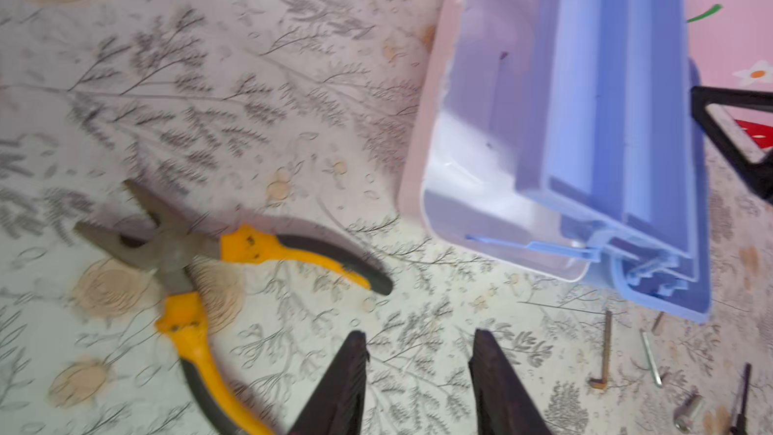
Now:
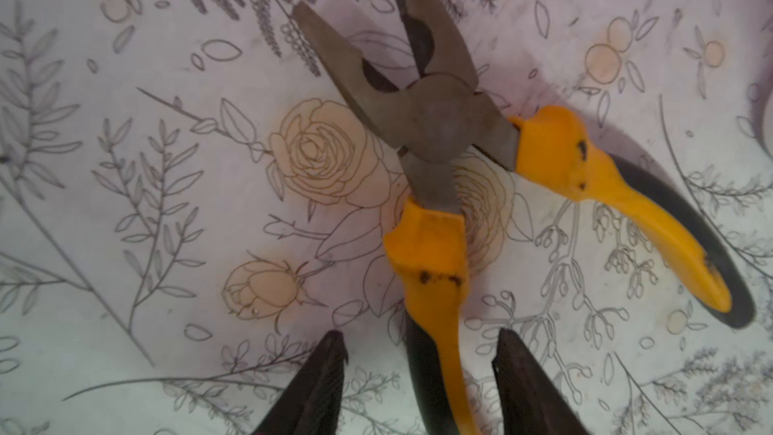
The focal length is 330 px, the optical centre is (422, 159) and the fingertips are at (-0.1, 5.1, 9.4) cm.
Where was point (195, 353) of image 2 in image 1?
out of view
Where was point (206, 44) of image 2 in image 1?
[21, 254]
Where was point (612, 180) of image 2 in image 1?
[276, 247]
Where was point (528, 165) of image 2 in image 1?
[228, 256]
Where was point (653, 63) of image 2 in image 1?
[307, 182]
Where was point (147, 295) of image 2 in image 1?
out of view
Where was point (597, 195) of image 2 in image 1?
[270, 257]
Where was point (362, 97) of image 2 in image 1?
[123, 253]
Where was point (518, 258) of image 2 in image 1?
[256, 304]
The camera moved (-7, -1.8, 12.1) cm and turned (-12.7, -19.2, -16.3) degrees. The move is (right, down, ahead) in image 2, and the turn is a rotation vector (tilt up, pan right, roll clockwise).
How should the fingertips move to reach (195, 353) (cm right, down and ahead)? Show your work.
Same point in image 1: out of view, so can't triangulate
Depth by eye ≈ 9.0 cm
Right of the camera ≈ -6.2 cm
Down from the camera ≈ 5.0 cm
Offset = (right, down, depth) - fingertips = (-6.2, 5.0, 9.0) - (-0.1, 5.1, 9.4) = (-6.1, -0.1, -0.4) cm
Between the fingers? no
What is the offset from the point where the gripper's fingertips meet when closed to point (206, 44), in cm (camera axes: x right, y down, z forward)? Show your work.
Same point in image 1: (21, 254)
Lens distortion: small, but non-square pixels can throw off triangulation
Depth by eye ≈ 8.2 cm
Right of the camera ≈ -5.4 cm
Down from the camera ≈ -2.7 cm
Offset = (right, down, depth) - fingertips = (-5.4, -2.7, 8.2) - (-0.1, 5.1, 9.4) = (-5.3, -7.8, -1.2) cm
Between the fingers? no
